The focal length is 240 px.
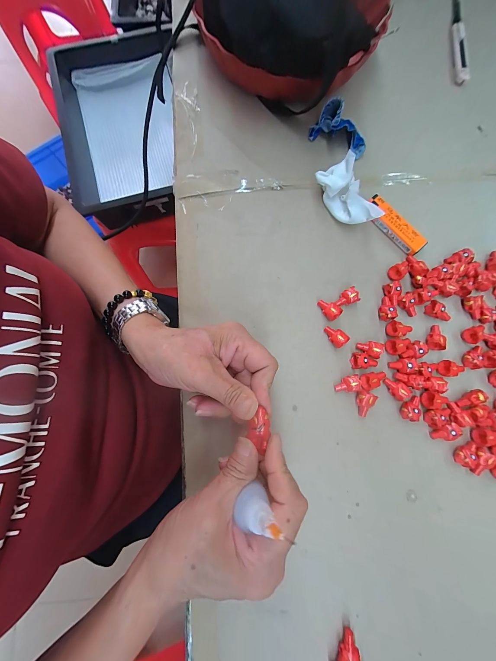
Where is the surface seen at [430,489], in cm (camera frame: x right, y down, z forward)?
(17.6, 15.4, 23.5)

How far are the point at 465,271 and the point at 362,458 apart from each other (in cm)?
23.2

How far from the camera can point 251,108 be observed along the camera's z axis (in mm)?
317

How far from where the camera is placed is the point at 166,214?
556mm

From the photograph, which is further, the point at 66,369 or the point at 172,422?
the point at 172,422

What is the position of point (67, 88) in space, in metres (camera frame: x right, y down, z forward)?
(-0.429, -0.577, 0.580)

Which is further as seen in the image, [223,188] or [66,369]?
[223,188]

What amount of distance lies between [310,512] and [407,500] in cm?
9.3

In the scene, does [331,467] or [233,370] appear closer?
[233,370]

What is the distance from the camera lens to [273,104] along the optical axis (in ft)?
1.03

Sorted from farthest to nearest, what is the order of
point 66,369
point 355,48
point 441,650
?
point 355,48
point 441,650
point 66,369

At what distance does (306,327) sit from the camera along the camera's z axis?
26.5 centimetres

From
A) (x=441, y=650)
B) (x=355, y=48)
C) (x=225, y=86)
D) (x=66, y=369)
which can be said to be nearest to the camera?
(x=66, y=369)

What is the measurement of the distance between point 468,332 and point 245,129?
356 mm

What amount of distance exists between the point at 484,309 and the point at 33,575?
1.485 feet

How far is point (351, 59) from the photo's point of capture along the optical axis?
0.890 ft

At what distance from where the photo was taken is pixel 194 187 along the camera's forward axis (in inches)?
11.84

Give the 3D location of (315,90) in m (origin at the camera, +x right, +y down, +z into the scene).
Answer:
(0.079, -0.281, 0.285)

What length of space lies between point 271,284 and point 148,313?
0.13 meters

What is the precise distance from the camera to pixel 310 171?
0.29 m

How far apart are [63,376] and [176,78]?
0.41 m

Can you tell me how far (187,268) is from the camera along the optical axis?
0.932 ft

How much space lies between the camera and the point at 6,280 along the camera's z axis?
156mm
